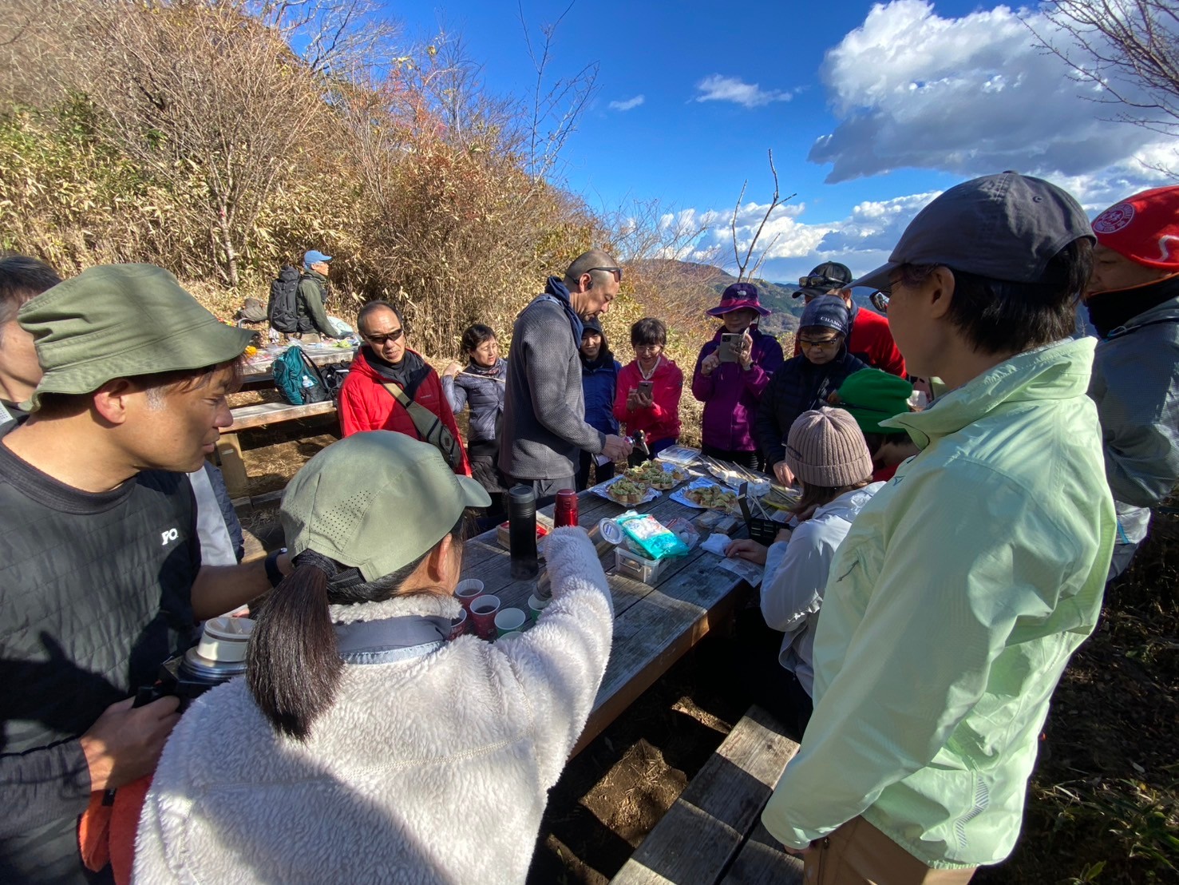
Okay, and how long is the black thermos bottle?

8.6 in

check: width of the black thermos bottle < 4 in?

yes

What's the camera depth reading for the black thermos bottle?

53.3 in

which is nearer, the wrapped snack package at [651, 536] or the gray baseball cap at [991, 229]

the gray baseball cap

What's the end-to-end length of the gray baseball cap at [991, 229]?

11.4 in

